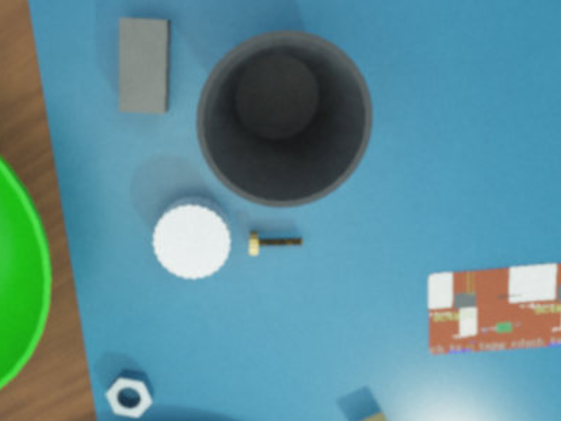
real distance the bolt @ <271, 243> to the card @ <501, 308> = 147 mm
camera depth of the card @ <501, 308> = 418 mm
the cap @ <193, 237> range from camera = 377 mm
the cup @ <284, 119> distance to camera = 379 mm
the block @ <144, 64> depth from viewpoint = 353 mm
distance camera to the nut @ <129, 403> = 421 mm
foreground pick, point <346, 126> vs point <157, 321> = point <346, 126>
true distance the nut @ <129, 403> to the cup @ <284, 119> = 207 mm
